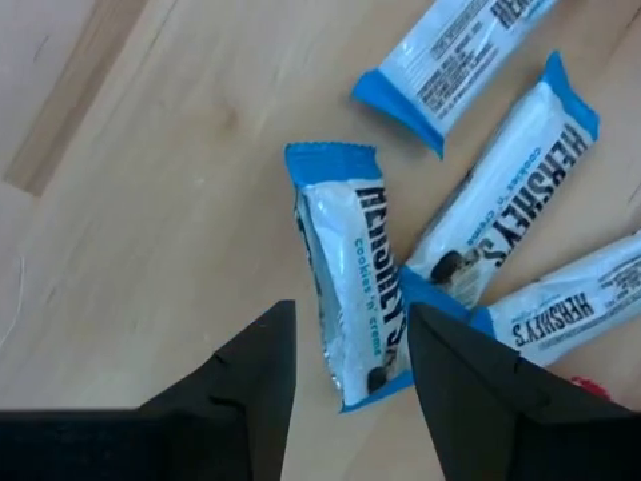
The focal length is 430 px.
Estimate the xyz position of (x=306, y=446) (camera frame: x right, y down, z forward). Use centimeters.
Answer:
(-0.5, 7.3, 15.2)

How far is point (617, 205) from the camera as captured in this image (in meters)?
0.16

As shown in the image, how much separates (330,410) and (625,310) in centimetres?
11.3

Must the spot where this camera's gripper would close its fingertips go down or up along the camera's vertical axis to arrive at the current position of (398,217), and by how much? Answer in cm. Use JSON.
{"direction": "up", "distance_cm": 2.8}

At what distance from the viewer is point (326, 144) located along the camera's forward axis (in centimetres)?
12.5

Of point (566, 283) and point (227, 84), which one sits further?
point (566, 283)

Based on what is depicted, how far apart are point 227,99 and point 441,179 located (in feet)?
0.24

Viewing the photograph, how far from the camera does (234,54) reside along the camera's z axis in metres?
0.12

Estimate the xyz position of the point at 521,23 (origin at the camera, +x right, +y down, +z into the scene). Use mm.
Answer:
(61, -66, 131)

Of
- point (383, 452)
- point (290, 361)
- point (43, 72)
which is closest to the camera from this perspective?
point (290, 361)

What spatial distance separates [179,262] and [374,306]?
0.198 ft

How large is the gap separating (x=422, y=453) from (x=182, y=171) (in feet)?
0.44

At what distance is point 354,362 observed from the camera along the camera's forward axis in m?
0.13

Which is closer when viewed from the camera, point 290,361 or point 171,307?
point 290,361

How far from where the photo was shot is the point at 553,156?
141 millimetres

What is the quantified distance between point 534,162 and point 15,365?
0.566 ft

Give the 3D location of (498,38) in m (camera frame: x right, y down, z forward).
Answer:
(0.054, -0.061, 0.130)

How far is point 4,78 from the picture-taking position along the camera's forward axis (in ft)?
0.37

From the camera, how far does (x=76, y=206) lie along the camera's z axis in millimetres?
122

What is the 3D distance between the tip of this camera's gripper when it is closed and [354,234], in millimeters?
24

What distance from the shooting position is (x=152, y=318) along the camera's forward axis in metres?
0.13

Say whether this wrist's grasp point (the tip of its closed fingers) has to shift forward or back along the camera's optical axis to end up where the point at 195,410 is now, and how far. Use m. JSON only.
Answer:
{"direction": "back", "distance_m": 0.054}

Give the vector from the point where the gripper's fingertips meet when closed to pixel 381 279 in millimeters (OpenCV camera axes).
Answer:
(9, -9, 16)

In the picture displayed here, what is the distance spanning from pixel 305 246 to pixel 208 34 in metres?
0.07

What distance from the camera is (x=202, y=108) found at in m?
0.12

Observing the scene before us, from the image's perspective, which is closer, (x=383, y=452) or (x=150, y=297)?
(x=150, y=297)

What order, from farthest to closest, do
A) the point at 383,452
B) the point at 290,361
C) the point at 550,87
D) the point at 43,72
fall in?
1. the point at 383,452
2. the point at 550,87
3. the point at 43,72
4. the point at 290,361
